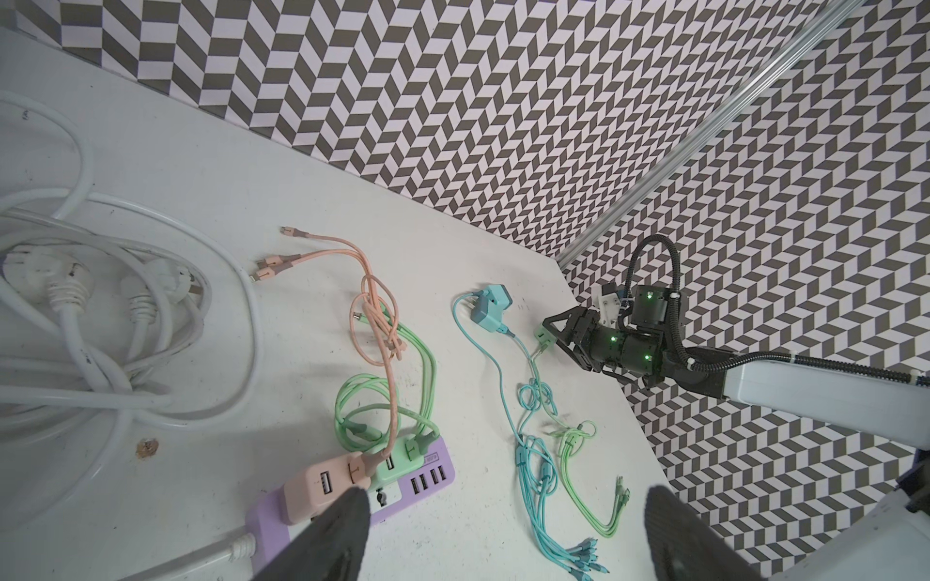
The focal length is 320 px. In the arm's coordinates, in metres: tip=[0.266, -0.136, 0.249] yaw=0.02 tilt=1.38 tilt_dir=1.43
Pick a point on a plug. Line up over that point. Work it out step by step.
Plug: at (317, 485)
Where the gripper would land: below the picture
Error right in the picture ~ -0.020 m
Error up in the picture ~ 0.053 m
Picture right, in the arm's axes = (cos(yaw), sin(yaw)) = (cos(0.02), sin(0.02)) = (1.000, 0.020)
Picture up, in the arm's axes = (-sin(yaw), cos(yaw)) = (-0.020, 1.000)
Move = error right * picture right + error up * picture up = -0.020 * (1.000, 0.020) + 0.053 * (-0.020, 1.000) = (-0.021, 0.053) m
New position = tip + move = (0.266, -0.136) + (-0.021, 0.053) = (0.245, -0.083) m
Length of the move = sqrt((-0.021)**2 + 0.053**2) = 0.057 m
Lined up before moving (within 0.02 m)? 0.057 >= 0.02, so no
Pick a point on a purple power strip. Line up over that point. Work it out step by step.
Purple power strip: at (434, 475)
Where the gripper would land: below the picture
Error right in the picture ~ 0.086 m
Error up in the picture ~ 0.107 m
Picture right, in the arm's axes = (cos(yaw), sin(yaw)) = (cos(0.02), sin(0.02)) = (1.000, 0.020)
Picture up, in the arm's axes = (-sin(yaw), cos(yaw)) = (-0.020, 1.000)
Move = error right * picture right + error up * picture up = 0.086 * (1.000, 0.020) + 0.107 * (-0.020, 1.000) = (0.084, 0.109) m
New position = tip + move = (0.266, -0.136) + (0.084, 0.109) = (0.350, -0.027) m
Length of the move = sqrt(0.084**2 + 0.109**2) = 0.138 m
Lined up before moving (within 0.02 m)? 0.138 >= 0.02, so no
